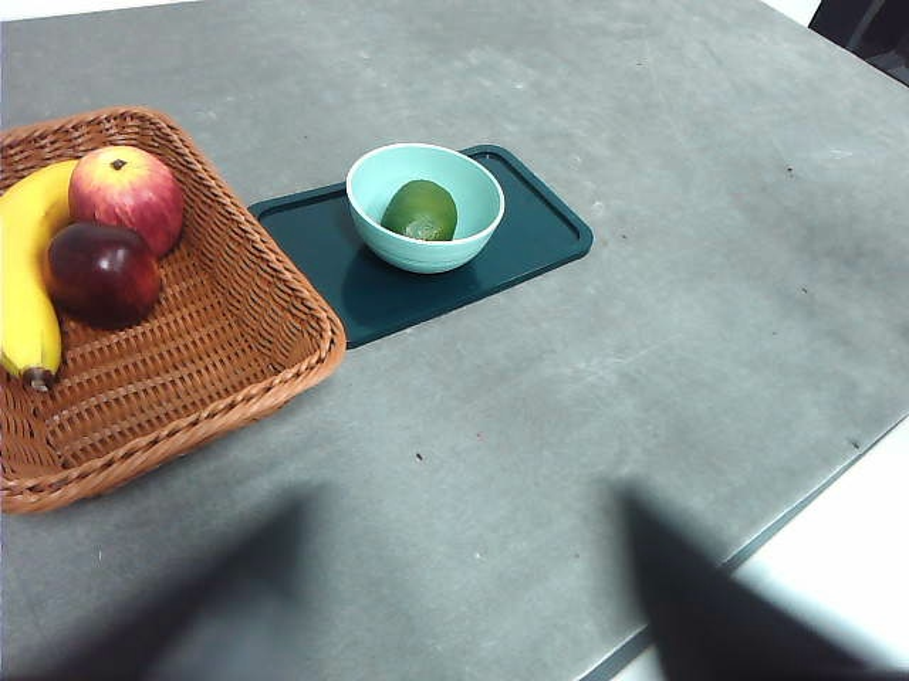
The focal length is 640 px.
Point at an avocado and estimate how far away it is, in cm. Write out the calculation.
Pixel: (421, 212)
Endpoints: (390, 200), (456, 222)
Span in pixels = √((456 - 390)² + (222 - 200)²) = 70 px
True span ≈ 5.5 cm
Depth = focal length × true span / span in pixels = 640 × 5.5 / 70 = 50.3 cm
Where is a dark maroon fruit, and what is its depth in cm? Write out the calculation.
Pixel: (104, 274)
Endpoints: (104, 224), (104, 327)
Span in pixels = 327 - 224 = 103 px
True span ≈ 6.4 cm
Depth = focal length × true span / span in pixels = 640 × 6.4 / 103 = 39.8 cm
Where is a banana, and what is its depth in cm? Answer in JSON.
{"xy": [26, 271], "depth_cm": 39.0}
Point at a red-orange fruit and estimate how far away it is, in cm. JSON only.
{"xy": [128, 195], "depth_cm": 41.3}
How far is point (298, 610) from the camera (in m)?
0.34
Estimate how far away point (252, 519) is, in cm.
36.7
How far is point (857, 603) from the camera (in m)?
0.40
